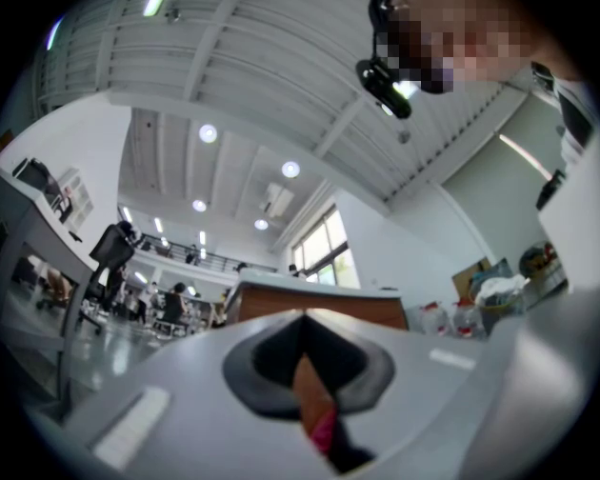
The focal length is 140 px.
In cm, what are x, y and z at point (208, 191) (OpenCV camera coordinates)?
(-414.1, -217.1, 565.2)

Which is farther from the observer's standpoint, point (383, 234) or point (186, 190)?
point (186, 190)

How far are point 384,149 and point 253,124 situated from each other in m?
1.914

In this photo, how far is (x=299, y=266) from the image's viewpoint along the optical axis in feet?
19.455

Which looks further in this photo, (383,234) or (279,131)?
(383,234)

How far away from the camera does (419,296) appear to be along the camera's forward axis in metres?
1.779

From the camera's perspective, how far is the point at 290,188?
5.326m

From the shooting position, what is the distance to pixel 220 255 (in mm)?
5754

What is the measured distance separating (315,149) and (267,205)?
11.688 feet

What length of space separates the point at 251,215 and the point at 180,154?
407.2 cm

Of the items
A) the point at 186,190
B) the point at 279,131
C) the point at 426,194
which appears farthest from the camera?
the point at 186,190

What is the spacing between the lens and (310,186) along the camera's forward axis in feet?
17.218

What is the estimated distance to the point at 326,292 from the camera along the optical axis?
0.312 m

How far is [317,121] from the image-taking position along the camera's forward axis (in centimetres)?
154.6

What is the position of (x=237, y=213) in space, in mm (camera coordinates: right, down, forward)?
(-2998, -1261, 6516)

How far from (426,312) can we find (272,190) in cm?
532.1

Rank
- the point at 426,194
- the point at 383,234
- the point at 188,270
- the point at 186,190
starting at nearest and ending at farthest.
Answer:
the point at 426,194
the point at 383,234
the point at 188,270
the point at 186,190

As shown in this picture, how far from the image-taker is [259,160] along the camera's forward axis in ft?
15.151

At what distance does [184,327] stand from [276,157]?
17.758ft

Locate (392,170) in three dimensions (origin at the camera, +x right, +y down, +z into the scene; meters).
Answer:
(1.634, -1.240, 2.115)

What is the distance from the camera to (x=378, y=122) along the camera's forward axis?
150.7 cm

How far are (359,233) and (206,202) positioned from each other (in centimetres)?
678.1

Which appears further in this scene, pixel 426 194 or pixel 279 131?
pixel 426 194
